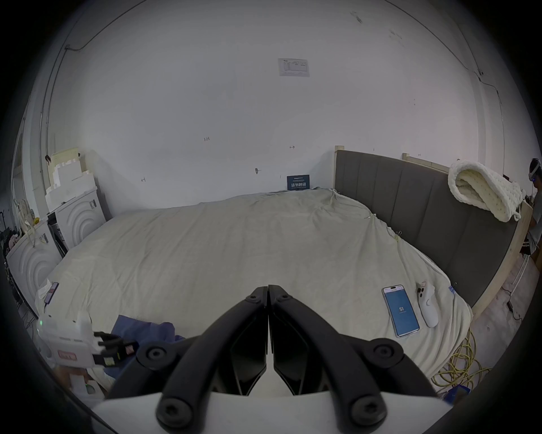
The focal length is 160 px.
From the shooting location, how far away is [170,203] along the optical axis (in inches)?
46.21

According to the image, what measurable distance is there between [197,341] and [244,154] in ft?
3.831

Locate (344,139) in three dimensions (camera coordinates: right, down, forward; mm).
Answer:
(574, -616, 1086)

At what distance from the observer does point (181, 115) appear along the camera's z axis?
0.902 meters

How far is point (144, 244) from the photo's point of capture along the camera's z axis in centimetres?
62.1

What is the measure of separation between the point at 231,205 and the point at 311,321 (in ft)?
3.201

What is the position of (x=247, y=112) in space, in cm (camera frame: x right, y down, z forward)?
(-16.3, -73.2, 96.2)

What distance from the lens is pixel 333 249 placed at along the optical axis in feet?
1.706

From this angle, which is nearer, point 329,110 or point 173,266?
point 173,266

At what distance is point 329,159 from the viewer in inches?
45.30

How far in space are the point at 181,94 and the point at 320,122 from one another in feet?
3.484

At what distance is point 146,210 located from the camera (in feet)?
3.610

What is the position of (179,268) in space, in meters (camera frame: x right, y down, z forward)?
(-0.322, 0.179, 0.487)

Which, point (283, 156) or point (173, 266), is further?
point (283, 156)

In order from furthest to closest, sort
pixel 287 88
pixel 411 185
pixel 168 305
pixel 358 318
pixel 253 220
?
pixel 287 88 → pixel 253 220 → pixel 411 185 → pixel 168 305 → pixel 358 318

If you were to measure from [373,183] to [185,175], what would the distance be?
1241 millimetres

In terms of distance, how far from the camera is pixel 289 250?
1.796ft

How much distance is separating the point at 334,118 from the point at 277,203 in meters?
0.812

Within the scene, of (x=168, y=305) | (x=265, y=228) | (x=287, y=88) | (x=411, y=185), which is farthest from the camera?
(x=287, y=88)

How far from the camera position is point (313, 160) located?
1148mm

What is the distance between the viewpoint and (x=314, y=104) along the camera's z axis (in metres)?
0.962

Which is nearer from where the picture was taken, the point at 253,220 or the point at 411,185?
the point at 411,185

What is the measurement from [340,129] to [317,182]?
474mm
